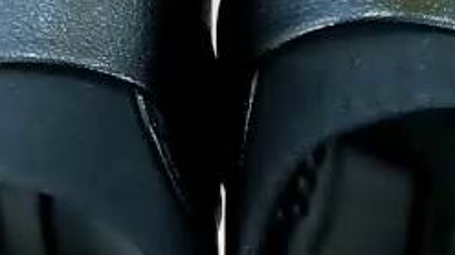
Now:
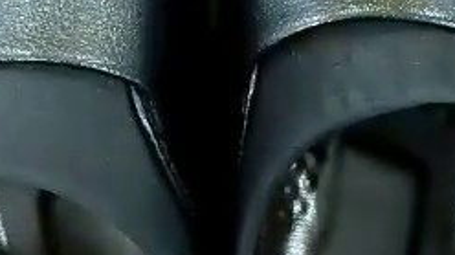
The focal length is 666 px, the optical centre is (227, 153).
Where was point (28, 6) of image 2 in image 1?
moved
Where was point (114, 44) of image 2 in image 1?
moved
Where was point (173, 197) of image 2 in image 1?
on the gripper
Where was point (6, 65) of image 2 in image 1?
moved
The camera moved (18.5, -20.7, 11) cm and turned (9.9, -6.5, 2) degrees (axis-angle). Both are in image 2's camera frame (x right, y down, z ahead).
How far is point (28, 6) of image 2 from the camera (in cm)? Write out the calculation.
In image 1: it moved, so can't triangulate
Depth ≈ 11.1 cm
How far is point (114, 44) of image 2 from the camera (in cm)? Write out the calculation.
In image 1: it moved, so can't triangulate
Depth ≈ 11.4 cm
